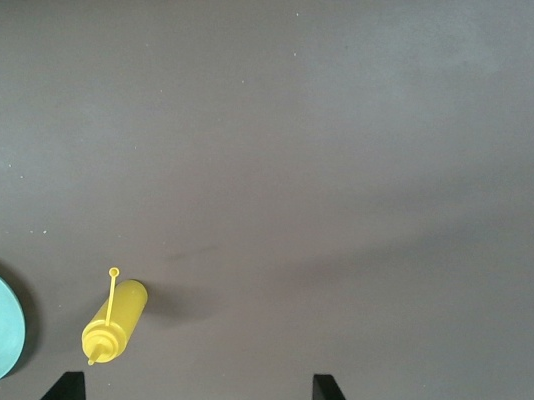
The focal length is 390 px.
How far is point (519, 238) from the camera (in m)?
0.534
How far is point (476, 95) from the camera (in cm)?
49.2
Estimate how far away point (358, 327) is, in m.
0.558
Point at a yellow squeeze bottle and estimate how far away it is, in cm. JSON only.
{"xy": [107, 334], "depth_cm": 39.4}
